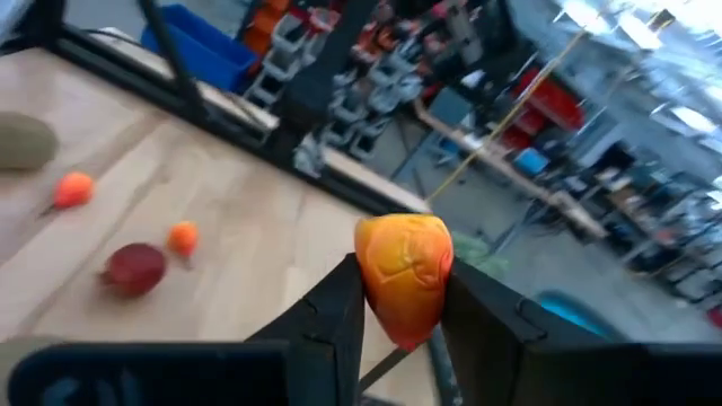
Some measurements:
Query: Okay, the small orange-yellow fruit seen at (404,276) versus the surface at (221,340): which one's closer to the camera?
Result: the small orange-yellow fruit seen at (404,276)
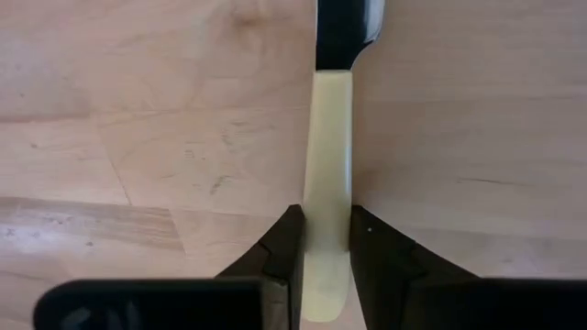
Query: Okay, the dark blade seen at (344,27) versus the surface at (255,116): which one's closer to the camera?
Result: the dark blade seen at (344,27)
